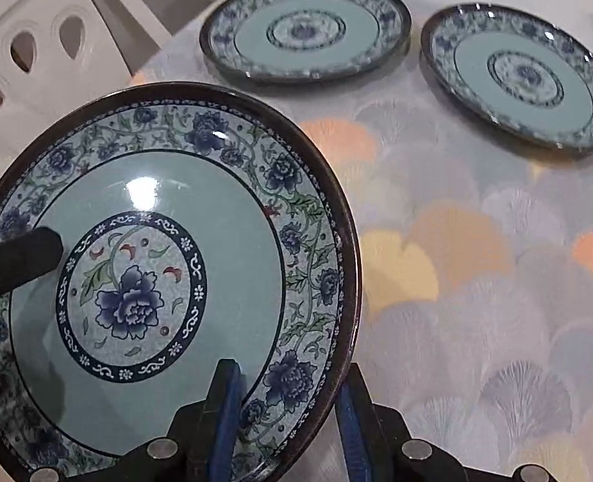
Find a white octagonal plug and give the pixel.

No white octagonal plug in view, so I can't say.

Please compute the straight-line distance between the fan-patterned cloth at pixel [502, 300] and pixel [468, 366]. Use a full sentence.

A straight line from the fan-patterned cloth at pixel [502, 300] to pixel [468, 366] would be 1.6 inches long.

